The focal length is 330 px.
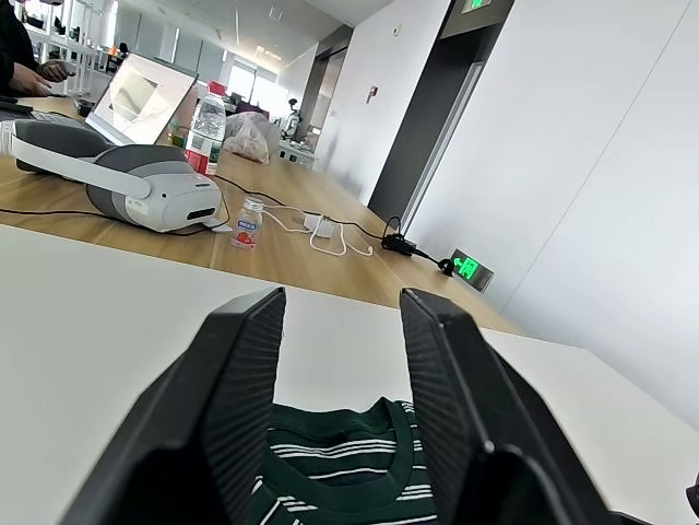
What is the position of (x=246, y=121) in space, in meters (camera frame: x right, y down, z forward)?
(-0.423, -0.634, 1.328)

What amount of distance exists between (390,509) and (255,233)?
0.420m

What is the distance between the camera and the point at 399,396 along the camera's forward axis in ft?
1.105

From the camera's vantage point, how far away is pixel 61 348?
0.238m

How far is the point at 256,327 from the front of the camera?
0.075 m

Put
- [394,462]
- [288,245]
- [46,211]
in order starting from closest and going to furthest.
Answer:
1. [394,462]
2. [46,211]
3. [288,245]

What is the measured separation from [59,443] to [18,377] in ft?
0.198

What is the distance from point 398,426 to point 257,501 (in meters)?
0.135

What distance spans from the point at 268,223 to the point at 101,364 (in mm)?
488

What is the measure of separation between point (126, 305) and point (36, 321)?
6.3 centimetres

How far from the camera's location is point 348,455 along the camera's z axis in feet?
0.795

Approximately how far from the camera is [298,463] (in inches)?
8.77

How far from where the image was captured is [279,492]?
200 millimetres

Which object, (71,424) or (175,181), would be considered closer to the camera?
(71,424)

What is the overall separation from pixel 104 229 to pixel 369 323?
35.7 cm

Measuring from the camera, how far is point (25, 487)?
159 millimetres

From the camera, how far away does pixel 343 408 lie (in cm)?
29.3

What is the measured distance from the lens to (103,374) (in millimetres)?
232

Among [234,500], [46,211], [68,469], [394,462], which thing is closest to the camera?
[234,500]

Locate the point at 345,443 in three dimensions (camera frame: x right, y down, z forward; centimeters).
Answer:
(-0.5, 12.3, 25.0)

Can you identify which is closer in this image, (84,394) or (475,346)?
(475,346)

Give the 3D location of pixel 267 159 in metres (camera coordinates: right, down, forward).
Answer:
(-0.347, -0.495, 1.353)

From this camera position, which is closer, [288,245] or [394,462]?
[394,462]
